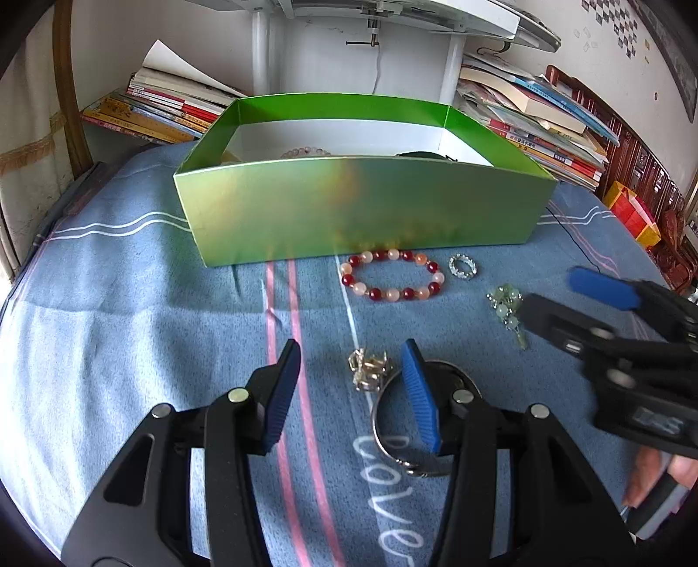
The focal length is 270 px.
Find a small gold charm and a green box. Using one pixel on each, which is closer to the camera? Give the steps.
Small gold charm: at (369, 370), depth ≈ 12.4 cm
Green box: at (357, 209), depth ≈ 15.5 cm
Compare the depths: 12.4 < 15.5
Answer: small gold charm
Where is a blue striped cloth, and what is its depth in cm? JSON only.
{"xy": [131, 331], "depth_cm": 12.5}
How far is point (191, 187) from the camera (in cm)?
11.9
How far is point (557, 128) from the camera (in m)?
0.27
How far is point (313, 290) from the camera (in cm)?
16.2
